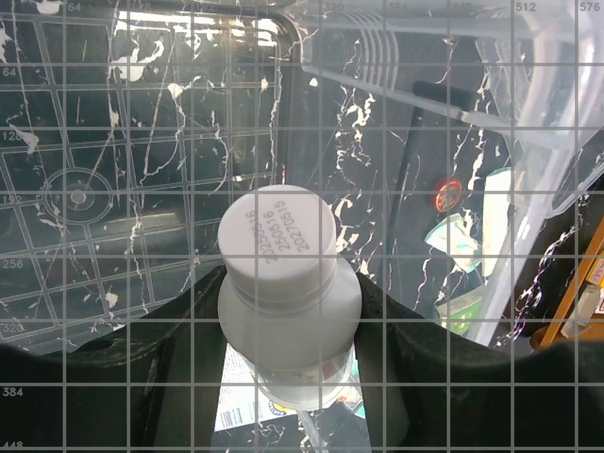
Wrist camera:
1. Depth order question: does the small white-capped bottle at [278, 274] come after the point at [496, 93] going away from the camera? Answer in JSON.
{"answer": false}
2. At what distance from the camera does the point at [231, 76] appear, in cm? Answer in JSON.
{"answer_cm": 16}
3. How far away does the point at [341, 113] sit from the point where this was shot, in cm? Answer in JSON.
{"answer_cm": 19}
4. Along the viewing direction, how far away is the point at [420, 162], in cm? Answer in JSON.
{"answer_cm": 24}
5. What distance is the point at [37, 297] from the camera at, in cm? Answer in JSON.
{"answer_cm": 17}
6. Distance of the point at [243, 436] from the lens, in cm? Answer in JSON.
{"answer_cm": 29}
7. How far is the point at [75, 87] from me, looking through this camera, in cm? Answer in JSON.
{"answer_cm": 14}
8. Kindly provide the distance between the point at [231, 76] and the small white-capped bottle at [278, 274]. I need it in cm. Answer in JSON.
{"answer_cm": 11}
